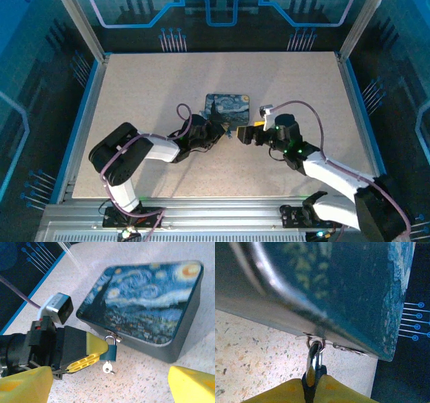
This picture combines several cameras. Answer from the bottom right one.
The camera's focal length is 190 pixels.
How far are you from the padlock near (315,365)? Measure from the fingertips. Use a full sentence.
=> The distance separating the padlock near (315,365) from the fingertips is 1.5 centimeters.
